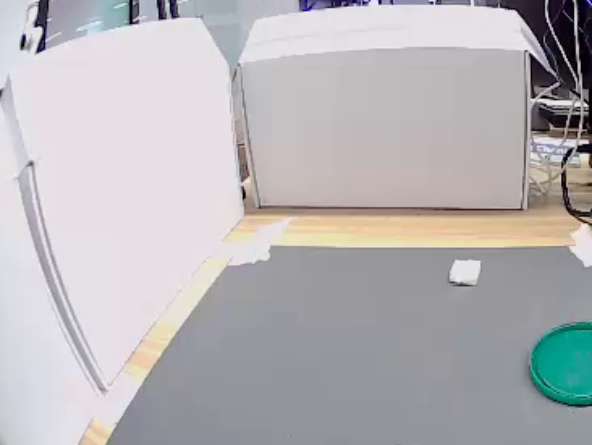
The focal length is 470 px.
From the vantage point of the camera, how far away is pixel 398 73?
47.0cm

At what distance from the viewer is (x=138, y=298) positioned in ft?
1.212

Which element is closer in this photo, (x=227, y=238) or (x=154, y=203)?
(x=154, y=203)

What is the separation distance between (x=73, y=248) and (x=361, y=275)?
0.271 metres

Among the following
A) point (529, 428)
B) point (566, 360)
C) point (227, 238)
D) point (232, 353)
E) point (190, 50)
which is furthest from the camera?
point (227, 238)

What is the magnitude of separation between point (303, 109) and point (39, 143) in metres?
0.353

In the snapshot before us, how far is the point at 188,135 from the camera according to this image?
0.460 m

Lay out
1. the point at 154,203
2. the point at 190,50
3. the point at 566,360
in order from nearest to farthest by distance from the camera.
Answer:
1. the point at 566,360
2. the point at 154,203
3. the point at 190,50

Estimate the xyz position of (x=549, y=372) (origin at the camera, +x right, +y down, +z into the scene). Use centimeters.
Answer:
(16.5, 10.5, 25.4)

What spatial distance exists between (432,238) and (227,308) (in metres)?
0.223

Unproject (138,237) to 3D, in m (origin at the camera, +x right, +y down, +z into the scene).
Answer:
(-0.144, 0.014, 0.376)

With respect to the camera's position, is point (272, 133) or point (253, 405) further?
point (272, 133)

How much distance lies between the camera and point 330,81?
0.498 m

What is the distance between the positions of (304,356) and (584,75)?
0.543 meters

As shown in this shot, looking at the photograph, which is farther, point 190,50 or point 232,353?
point 190,50

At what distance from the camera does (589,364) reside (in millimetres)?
246

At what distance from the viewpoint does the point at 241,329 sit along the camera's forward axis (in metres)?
0.372

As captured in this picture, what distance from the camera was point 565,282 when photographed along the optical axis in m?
0.346

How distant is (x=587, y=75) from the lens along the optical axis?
0.509 metres

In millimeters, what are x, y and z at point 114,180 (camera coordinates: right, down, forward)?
(-157, -33, 341)

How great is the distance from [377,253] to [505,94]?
0.220 meters

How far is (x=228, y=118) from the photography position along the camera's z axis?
544 millimetres

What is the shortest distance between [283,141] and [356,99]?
105mm
